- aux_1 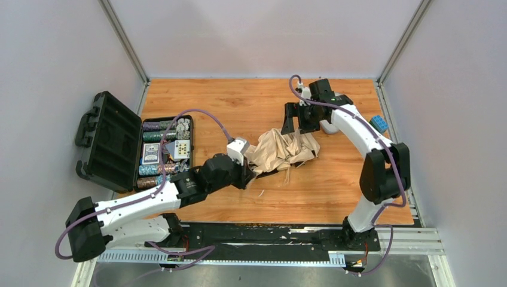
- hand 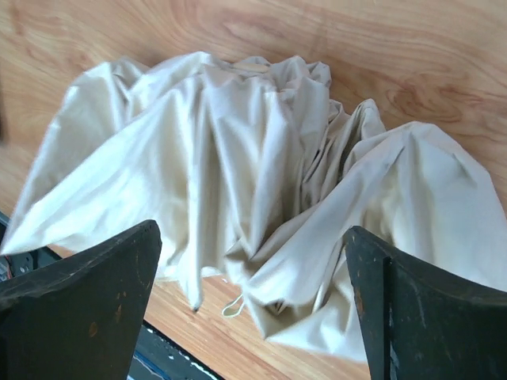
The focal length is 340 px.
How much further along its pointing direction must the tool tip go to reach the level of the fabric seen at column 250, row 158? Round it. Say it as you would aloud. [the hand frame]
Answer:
four centimetres
